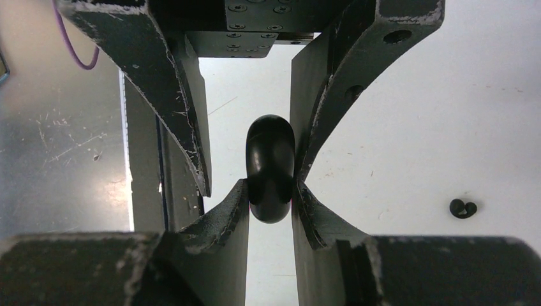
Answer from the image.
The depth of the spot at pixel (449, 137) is 32.9 centimetres.
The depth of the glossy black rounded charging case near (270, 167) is 12.9 centimetres.
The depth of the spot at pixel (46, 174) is 49.2 centimetres.
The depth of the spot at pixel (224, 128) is 40.7 centimetres.
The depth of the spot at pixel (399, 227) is 33.7 centimetres.
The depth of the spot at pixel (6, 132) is 52.7 centimetres.
